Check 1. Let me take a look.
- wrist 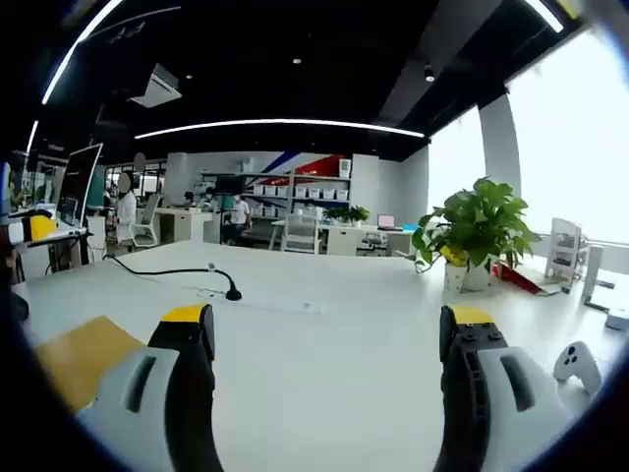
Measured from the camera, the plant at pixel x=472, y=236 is 1.6 ft away.
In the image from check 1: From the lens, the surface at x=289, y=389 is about 0.6 ft away.
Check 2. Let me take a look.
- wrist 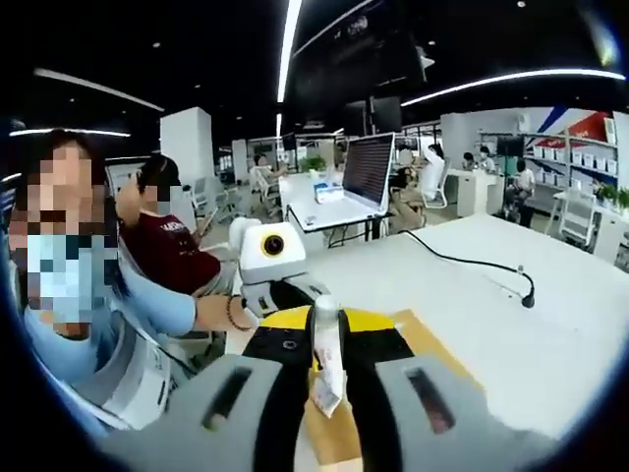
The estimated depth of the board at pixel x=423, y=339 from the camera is 0.8 ft.
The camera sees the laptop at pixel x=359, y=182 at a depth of 2.5 ft.
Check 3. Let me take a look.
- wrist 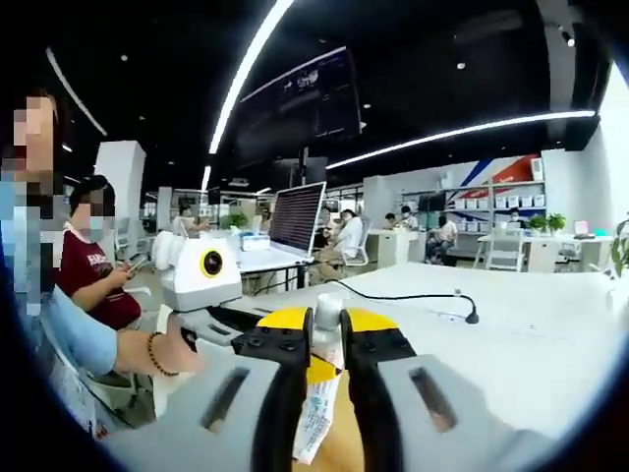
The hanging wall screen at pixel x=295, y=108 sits 2.2 ft from the camera.
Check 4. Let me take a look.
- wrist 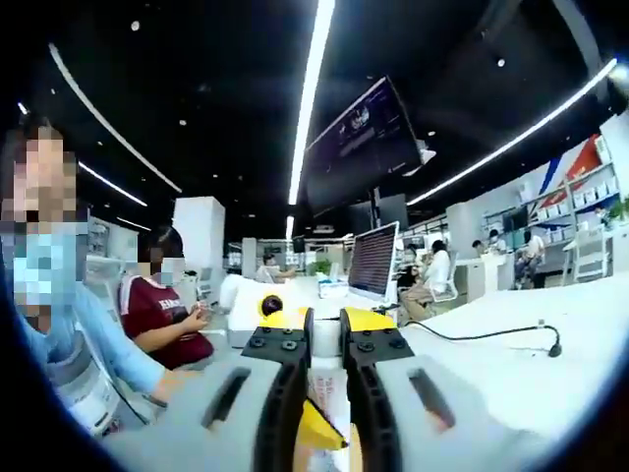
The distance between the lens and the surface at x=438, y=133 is 9.2 ft.
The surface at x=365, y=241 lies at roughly 2.7 ft from the camera.
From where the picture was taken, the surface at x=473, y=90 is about 6.0 ft away.
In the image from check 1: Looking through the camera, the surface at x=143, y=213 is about 6.3 ft away.
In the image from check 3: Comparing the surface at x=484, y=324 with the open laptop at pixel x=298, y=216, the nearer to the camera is the surface at x=484, y=324.
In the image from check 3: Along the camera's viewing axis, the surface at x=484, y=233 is 12.4 ft out.
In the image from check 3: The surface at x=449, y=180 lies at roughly 15.3 ft from the camera.
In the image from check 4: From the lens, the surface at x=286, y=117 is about 8.6 ft away.
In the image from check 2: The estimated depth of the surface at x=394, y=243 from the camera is 2.2 ft.
